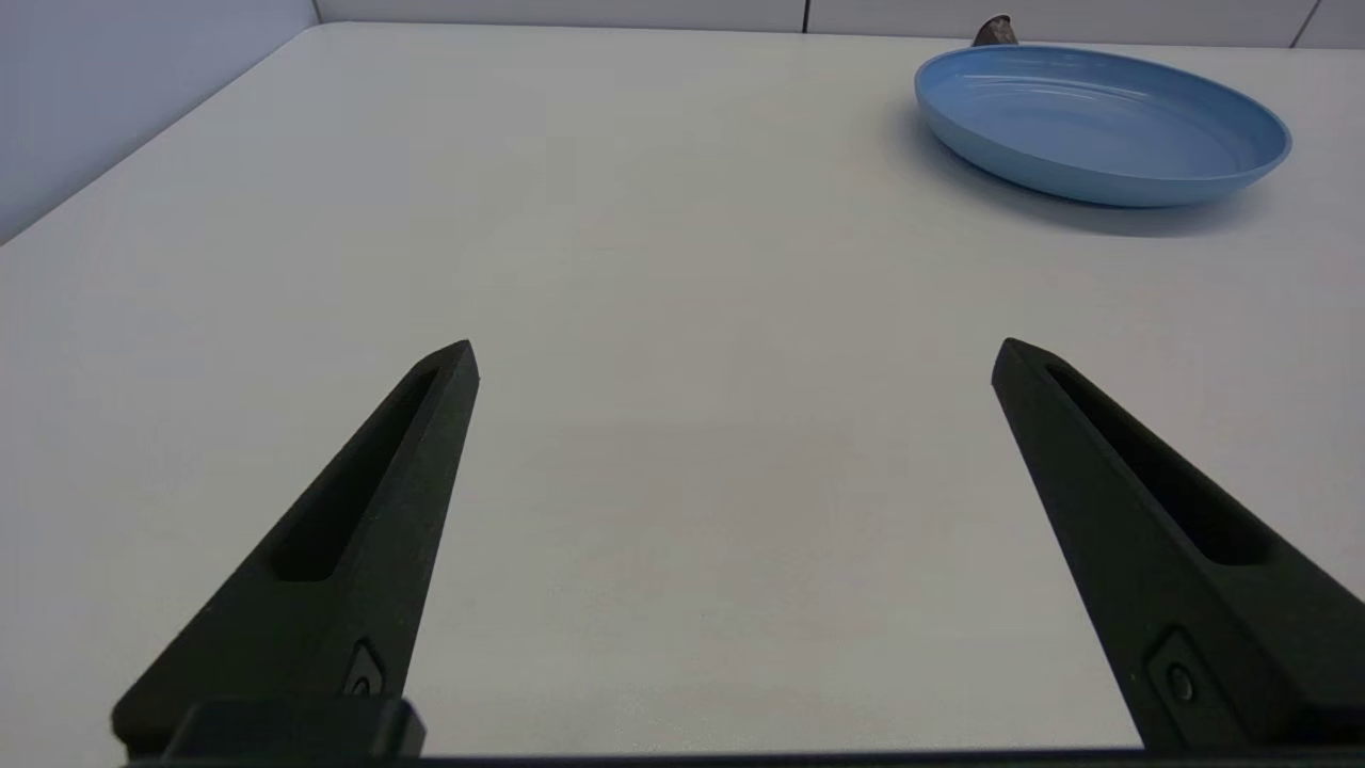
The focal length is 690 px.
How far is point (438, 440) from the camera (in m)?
0.100
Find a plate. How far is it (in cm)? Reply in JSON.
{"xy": [1098, 187], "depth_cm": 33.0}
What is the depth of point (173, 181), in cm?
35.2
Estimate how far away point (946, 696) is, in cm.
16.5
